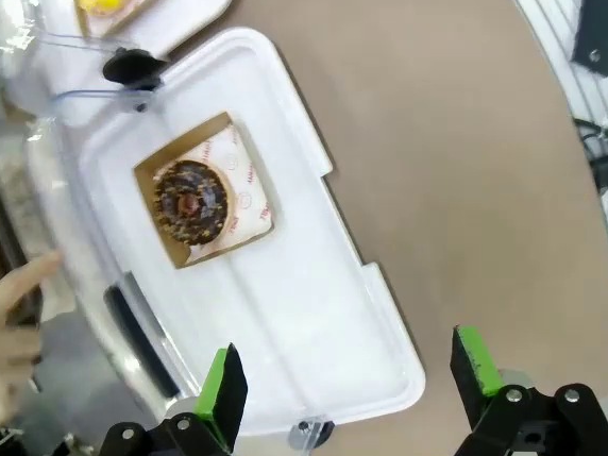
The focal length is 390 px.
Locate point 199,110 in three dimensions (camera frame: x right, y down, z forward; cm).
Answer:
(-11.6, -13.0, 40.2)

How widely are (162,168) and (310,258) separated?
197 mm

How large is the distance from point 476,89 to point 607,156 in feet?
0.83

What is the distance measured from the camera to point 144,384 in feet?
0.85

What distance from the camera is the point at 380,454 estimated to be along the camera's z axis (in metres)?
0.46

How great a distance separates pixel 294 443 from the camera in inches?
16.43

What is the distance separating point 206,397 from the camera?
0.361 ft

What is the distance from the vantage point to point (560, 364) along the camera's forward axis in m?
0.37

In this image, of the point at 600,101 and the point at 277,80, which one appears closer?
the point at 277,80

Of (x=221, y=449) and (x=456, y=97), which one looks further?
(x=456, y=97)

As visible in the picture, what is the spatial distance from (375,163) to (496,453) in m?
0.33

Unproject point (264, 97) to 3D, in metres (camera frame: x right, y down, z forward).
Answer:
(-0.041, -0.134, 0.379)

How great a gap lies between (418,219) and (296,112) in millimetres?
161

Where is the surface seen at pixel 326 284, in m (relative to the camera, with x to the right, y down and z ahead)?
(0.024, 0.061, 0.411)

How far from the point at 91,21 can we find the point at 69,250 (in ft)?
1.07

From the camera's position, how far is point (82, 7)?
390mm

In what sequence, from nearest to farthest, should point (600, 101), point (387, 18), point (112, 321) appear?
point (112, 321) < point (387, 18) < point (600, 101)

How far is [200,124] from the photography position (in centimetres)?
38.3

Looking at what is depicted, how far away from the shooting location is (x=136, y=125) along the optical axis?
0.42 m

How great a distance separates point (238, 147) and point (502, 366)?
0.39 m

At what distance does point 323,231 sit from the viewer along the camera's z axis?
1.304 feet

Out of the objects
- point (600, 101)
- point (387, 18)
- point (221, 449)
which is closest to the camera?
point (221, 449)

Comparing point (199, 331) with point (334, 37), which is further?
point (199, 331)
